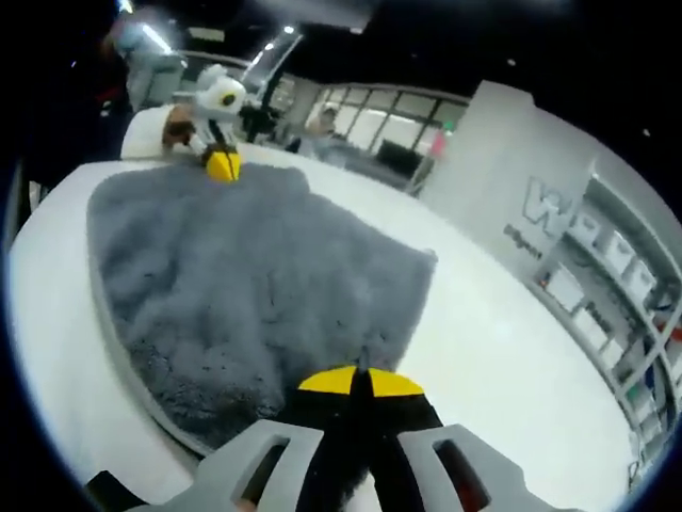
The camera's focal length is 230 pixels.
### What distance is the point at (448, 126) from the camera at?
3.0 meters

### Depth estimate for the point at (406, 216), please.
0.6 meters

### Compute the depth of the point at (437, 157) in camera coordinates.
2.4 meters

### Which object has the greater depth, the point at (490, 164) or the point at (431, 197)?
the point at (431, 197)

### What depth would a depth sensor at the camera report for the point at (413, 92)?
3.3 meters

### dist the point at (490, 164) to the point at (413, 92)?
2.6 meters

### camera to the point at (455, 160) distance pls
2.3 meters

### Find the distance between the point at (406, 216) and the point at (448, 126).
3.6 meters

